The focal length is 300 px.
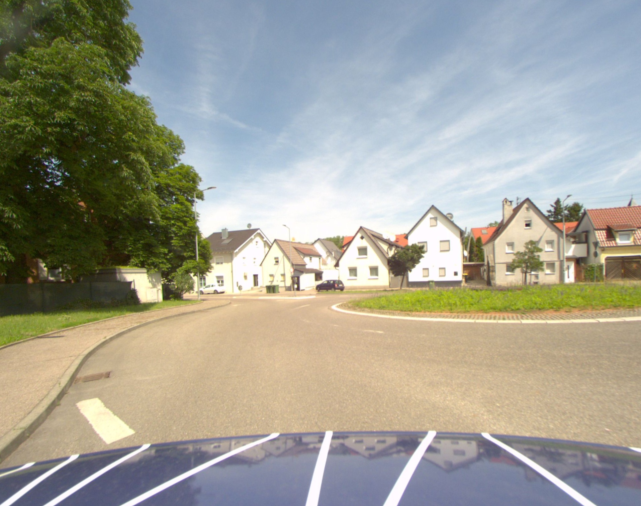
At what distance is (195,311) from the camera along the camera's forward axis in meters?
16.3

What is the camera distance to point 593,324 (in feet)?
21.6

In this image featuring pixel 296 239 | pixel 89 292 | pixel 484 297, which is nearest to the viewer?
pixel 484 297

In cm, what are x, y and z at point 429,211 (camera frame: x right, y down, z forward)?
(1216, -455, 3404)

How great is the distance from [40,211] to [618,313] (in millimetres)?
21659

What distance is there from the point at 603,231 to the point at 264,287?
39025 millimetres

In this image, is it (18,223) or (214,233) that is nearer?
(18,223)

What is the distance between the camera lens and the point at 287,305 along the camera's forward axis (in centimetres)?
1873

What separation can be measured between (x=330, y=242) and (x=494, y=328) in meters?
44.7

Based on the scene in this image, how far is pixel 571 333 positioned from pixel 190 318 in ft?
46.6

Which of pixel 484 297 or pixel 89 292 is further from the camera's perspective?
pixel 89 292

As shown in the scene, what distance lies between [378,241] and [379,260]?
2.80 m

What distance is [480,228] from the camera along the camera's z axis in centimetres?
6924

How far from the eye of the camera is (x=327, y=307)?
52.2 ft

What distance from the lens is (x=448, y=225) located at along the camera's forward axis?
33137 millimetres

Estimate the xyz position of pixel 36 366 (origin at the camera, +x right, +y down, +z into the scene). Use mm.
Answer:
(-5787, 2334, 6235)

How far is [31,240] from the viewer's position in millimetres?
14660

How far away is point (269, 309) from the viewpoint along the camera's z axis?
54.7 ft

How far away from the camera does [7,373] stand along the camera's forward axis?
5750 mm

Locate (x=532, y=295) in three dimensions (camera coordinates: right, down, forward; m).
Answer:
(7.96, 1.59, 11.05)

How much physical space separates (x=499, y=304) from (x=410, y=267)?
1961 centimetres

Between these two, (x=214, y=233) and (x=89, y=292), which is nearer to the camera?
(x=89, y=292)

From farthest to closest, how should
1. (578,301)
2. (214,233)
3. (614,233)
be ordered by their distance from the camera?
(214,233) → (614,233) → (578,301)
